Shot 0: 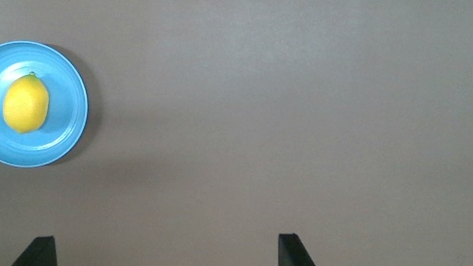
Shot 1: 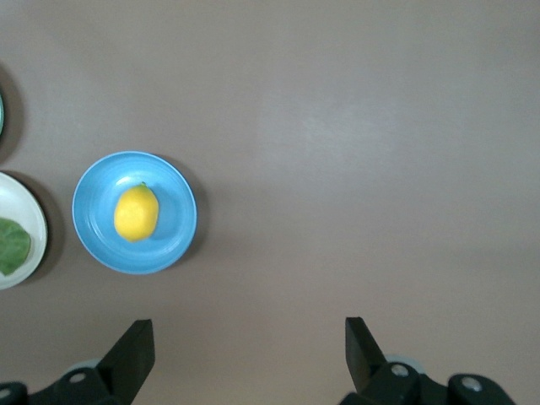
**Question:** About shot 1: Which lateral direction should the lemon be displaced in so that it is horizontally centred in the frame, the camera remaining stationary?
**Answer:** right

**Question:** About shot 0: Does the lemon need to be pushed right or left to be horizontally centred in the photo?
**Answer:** right

